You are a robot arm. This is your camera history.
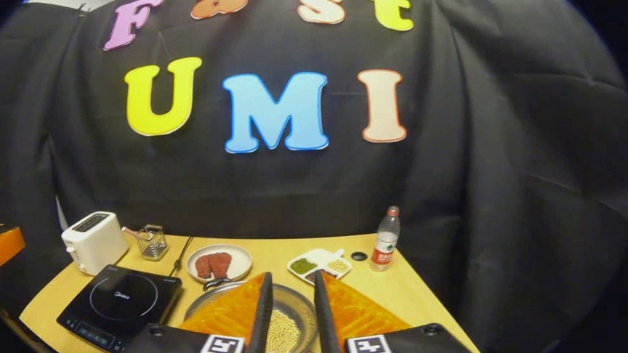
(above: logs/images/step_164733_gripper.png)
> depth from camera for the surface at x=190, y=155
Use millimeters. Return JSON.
{"value_mm": 744}
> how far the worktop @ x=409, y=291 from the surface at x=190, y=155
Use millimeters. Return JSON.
{"value_mm": 851}
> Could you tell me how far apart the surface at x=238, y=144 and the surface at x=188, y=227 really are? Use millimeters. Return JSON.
{"value_mm": 429}
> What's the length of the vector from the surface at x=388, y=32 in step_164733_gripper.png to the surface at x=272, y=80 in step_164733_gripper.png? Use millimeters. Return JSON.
{"value_mm": 528}
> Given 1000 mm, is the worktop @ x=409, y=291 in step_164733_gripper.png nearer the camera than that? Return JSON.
{"value": true}
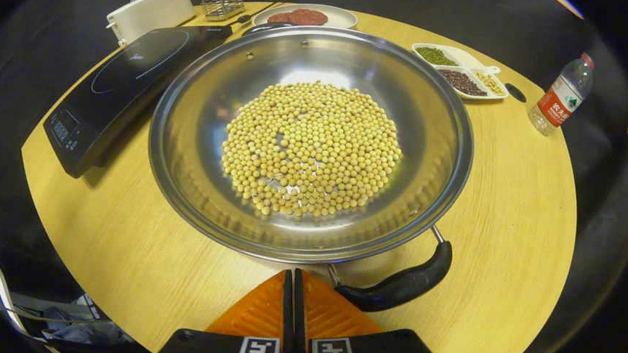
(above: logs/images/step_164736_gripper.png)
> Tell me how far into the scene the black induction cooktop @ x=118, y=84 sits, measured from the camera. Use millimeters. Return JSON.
{"value_mm": 220}
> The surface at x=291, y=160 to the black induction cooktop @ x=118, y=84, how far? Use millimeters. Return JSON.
{"value_mm": 290}
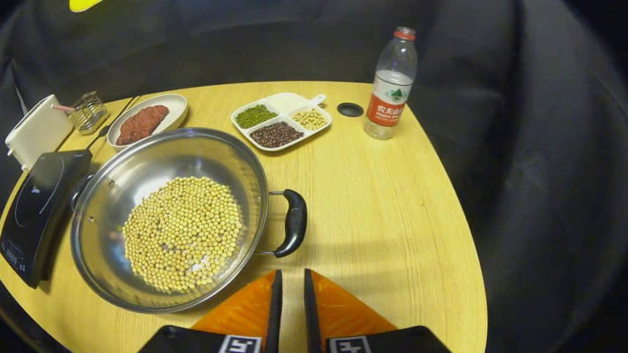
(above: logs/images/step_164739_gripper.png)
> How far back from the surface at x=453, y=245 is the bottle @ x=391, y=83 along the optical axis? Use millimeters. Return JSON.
{"value_mm": 50}
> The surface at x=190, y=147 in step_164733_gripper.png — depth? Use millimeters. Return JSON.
{"value_mm": 738}
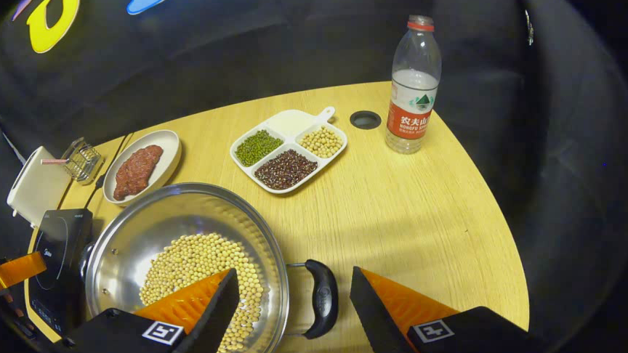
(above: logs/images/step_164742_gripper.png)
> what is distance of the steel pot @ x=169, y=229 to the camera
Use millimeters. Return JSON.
{"value_mm": 271}
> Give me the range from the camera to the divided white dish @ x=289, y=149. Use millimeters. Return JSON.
{"value_mm": 363}
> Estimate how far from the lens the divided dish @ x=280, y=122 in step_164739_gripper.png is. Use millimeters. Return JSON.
{"value_mm": 419}
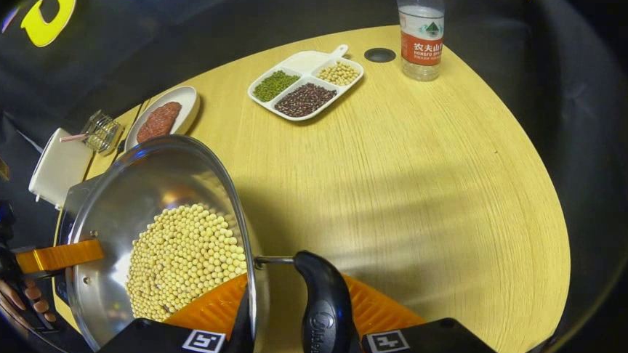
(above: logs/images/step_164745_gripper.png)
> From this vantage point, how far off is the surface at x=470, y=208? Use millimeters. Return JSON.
{"value_mm": 194}
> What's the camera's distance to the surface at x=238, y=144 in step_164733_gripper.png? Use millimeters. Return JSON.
{"value_mm": 757}
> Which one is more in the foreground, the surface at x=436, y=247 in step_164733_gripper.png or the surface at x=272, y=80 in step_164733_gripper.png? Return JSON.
{"value": "surface at x=272, y=80 in step_164733_gripper.png"}
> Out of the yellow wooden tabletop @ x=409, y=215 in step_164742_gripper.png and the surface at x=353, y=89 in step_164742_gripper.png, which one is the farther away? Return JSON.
{"value": "surface at x=353, y=89 in step_164742_gripper.png"}
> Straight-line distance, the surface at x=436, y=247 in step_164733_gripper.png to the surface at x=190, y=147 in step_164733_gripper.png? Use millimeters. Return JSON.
{"value_mm": 1102}
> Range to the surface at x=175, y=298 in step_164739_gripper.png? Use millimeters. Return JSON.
{"value_mm": 184}
